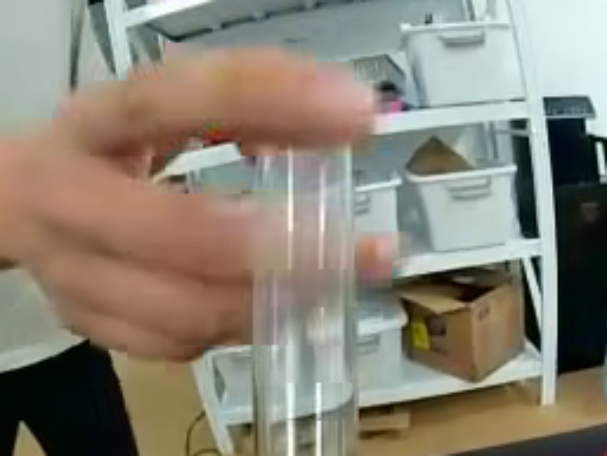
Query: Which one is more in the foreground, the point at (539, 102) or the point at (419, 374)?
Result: The point at (539, 102).
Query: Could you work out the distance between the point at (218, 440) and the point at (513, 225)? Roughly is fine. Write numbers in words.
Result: Four feet.
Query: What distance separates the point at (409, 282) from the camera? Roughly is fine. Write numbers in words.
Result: Five feet.
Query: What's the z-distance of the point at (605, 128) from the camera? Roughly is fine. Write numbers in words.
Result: Six feet.
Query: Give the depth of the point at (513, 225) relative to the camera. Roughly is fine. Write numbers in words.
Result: Five feet.
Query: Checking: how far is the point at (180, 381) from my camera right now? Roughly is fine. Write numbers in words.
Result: Seven feet.
